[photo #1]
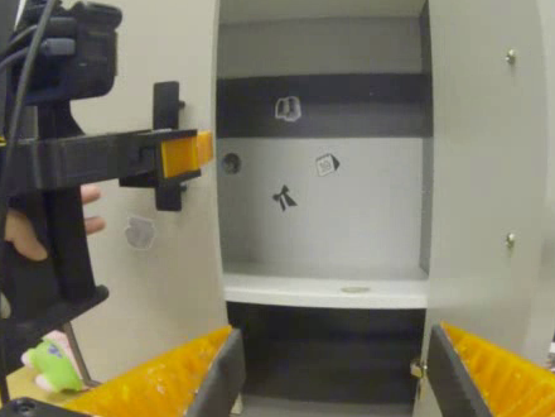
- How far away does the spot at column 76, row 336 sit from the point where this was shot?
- 15.2 inches
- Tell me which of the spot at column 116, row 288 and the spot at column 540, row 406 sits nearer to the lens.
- the spot at column 540, row 406
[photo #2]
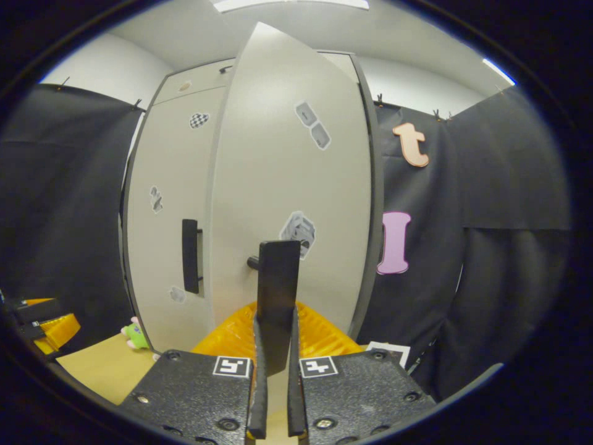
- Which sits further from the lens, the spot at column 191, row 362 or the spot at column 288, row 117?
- the spot at column 288, row 117
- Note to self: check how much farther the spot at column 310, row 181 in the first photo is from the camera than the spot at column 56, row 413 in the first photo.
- 16.8 inches
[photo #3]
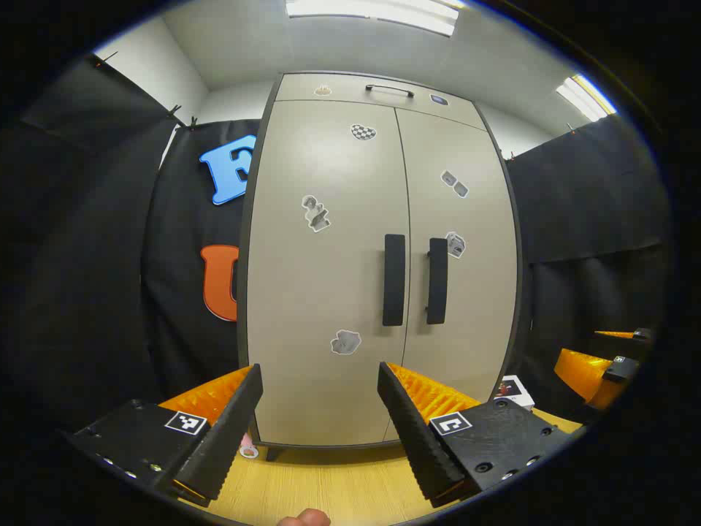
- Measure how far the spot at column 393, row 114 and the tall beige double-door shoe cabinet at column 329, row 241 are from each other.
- 12.8 inches
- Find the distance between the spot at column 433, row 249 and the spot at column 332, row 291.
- 6.4 inches
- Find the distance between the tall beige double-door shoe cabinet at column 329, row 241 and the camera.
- 13.0 inches
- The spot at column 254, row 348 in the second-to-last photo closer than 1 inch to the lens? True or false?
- false
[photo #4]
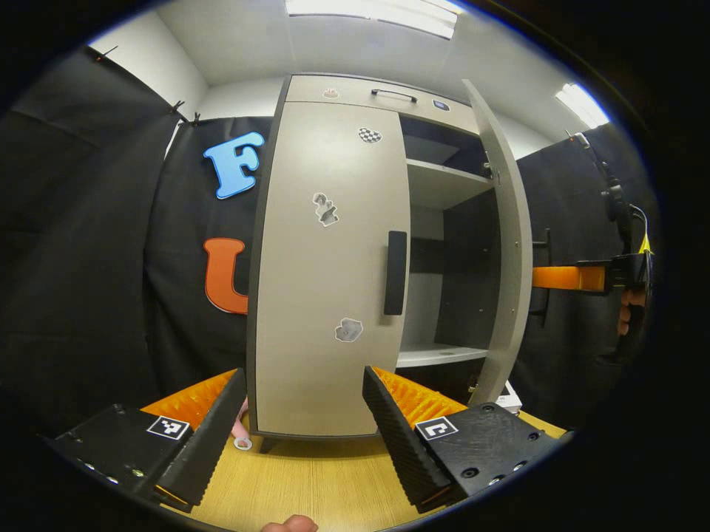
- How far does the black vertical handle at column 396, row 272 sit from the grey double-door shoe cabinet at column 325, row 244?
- 4.7 inches
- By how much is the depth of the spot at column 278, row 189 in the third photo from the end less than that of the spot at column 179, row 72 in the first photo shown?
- 5.6 inches
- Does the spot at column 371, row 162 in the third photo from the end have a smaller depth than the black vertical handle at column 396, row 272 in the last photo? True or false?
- true
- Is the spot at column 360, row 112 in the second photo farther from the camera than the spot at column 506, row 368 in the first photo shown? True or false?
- true
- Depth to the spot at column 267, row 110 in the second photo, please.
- 5.7 inches
